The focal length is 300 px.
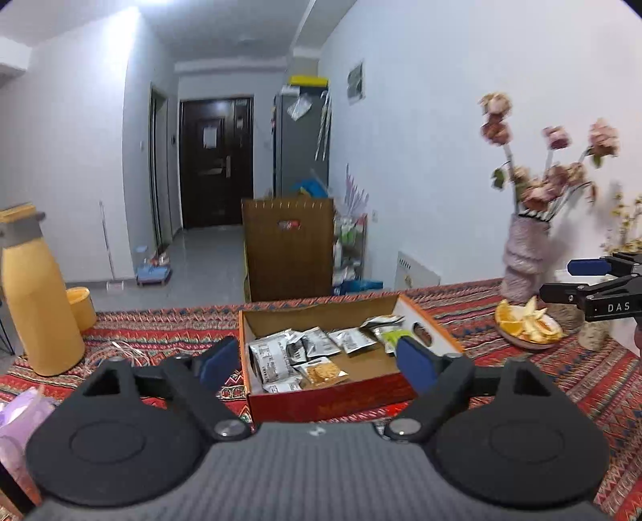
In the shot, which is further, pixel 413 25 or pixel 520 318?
pixel 413 25

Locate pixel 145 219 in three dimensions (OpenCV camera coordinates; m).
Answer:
(-1.872, -0.516, 2.836)

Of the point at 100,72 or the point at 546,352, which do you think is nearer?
the point at 546,352

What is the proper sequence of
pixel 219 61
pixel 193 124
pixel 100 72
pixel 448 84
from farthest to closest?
pixel 193 124 → pixel 219 61 → pixel 100 72 → pixel 448 84

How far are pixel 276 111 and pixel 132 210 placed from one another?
5.685 ft

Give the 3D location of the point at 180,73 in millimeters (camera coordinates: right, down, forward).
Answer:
(-2109, -2960, 3522)

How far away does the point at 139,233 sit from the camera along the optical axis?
2.647m

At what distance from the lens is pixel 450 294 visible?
77.5cm

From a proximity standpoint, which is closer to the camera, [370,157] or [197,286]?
[370,157]

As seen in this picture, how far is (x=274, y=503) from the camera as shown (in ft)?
0.123

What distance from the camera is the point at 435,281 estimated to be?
135.7 centimetres

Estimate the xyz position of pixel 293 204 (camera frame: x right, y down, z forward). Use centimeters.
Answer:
(-10.9, -27.2, 127.0)

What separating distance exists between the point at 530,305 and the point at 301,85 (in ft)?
10.043

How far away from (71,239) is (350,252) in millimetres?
2628

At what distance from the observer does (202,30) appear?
2.470 m

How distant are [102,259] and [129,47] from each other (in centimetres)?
202.9

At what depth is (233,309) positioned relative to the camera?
26.72 inches

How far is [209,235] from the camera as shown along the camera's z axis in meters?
4.211

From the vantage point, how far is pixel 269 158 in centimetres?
451.7

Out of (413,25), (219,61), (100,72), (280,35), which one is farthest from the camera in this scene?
(219,61)

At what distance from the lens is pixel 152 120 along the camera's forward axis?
9.426 feet

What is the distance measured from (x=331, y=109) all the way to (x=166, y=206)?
2567 millimetres

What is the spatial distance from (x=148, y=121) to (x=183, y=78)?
1646 mm
